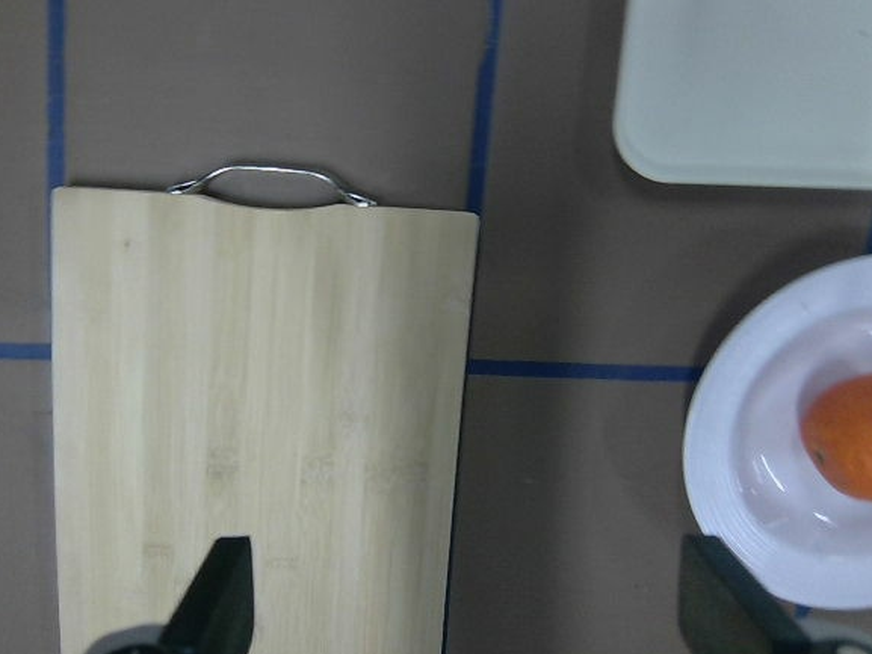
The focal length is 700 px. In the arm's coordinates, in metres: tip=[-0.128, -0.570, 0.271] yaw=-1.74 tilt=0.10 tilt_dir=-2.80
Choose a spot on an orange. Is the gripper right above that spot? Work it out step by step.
Orange: at (844, 426)
Spot straight below the gripper: (406, 317)
Gap right in the image ≈ 0.250 m
Gap up in the image ≈ -0.062 m
Image right, in the arm's axes = (cos(yaw), sin(yaw)) = (cos(-1.74), sin(-1.74)) = (-0.168, -0.986)
Image up, in the arm's axes = (-sin(yaw), cos(yaw)) = (0.986, -0.168)
Move = gap right × image right + gap up × image up = 0.250 × (-0.168, -0.986) + (-0.062) × (0.986, -0.168) = (-0.103, -0.236) m
Goal = tip + move = (-0.128, -0.570) + (-0.103, -0.236) = (-0.231, -0.806) m
Distance to move = √((-0.103)² + (-0.236)²) = 0.257 m
Lined up (within 0.02 m)? 0.257 ≥ 0.02, so no
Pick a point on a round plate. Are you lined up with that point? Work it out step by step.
Round plate: at (810, 542)
Spot straight below the gripper: (406, 317)
Gap right in the image ≈ 0.257 m
Gap up in the image ≈ -0.152 m
Image right, in the arm's axes = (cos(yaw), sin(yaw)) = (cos(-1.74), sin(-1.74)) = (-0.168, -0.986)
Image up, in the arm's axes = (-sin(yaw), cos(yaw)) = (0.986, -0.168)
Move = gap right × image right + gap up × image up = 0.257 × (-0.168, -0.986) + (-0.152) × (0.986, -0.168) = (-0.193, -0.228) m
Goal = tip + move = (-0.128, -0.570) + (-0.193, -0.228) = (-0.321, -0.798) m
Distance to move = √((-0.193)² + (-0.228)²) = 0.299 m
Lined up (within 0.02 m)? 0.299 ≥ 0.02, so no
